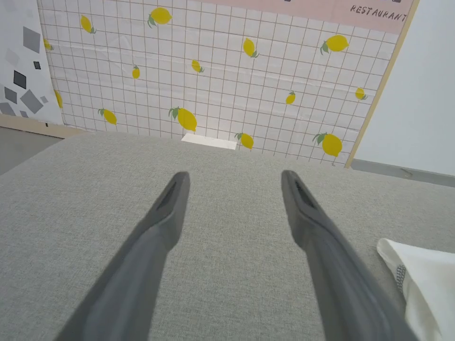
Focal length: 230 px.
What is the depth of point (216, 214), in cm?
28.9
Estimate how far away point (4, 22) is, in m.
0.855
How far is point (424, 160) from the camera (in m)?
1.107
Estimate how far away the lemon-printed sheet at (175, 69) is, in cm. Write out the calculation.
Real span ≈ 126.6 cm
Endpoints: (46, 51), (374, 99)
Span in the image = sqrt((374 - 46)^2 + (99 - 51)^2) = 331 px
Distance from the camera = focal length * real span / span in the image = 230 * 126.6 / 331 = 88.0 cm
